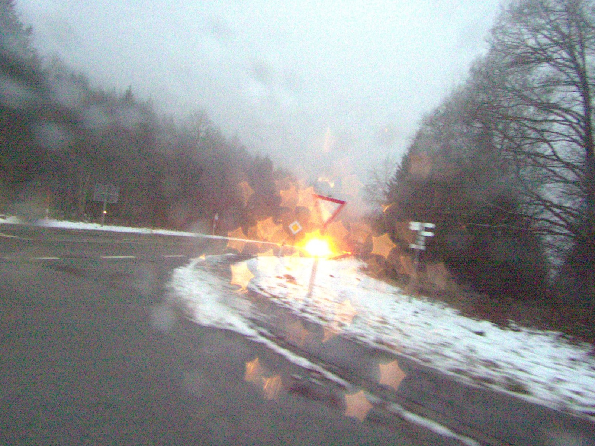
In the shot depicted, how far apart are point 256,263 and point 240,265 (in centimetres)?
178

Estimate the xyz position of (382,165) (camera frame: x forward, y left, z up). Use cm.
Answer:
(2584, -589, 380)

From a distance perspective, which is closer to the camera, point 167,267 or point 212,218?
point 167,267

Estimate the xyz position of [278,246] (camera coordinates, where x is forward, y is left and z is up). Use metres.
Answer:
(20.25, 1.05, -1.28)

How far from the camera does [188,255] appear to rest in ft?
52.0

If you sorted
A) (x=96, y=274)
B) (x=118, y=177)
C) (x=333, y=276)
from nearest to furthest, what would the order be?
(x=96, y=274) → (x=333, y=276) → (x=118, y=177)

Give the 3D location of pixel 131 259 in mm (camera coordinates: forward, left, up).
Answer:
(11893, 5484, -1154)

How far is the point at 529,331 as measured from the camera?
389 inches

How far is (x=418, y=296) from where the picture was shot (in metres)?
15.1

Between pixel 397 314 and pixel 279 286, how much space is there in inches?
119

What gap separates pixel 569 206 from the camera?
18.9 meters

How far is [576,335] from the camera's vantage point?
9.59m

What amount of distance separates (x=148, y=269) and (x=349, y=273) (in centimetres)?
1464

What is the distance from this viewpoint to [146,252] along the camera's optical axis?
46.4 feet

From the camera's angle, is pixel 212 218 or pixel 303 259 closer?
pixel 303 259

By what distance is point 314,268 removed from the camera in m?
19.6

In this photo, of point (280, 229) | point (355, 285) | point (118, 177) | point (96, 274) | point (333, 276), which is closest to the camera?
point (96, 274)

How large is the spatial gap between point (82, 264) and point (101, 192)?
21.2 m

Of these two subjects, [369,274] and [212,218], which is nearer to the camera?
[369,274]

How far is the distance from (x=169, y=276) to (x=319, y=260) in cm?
1791

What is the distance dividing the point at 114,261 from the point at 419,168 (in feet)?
63.8

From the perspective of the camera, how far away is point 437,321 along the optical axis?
9006 mm

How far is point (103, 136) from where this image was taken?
33.2 meters
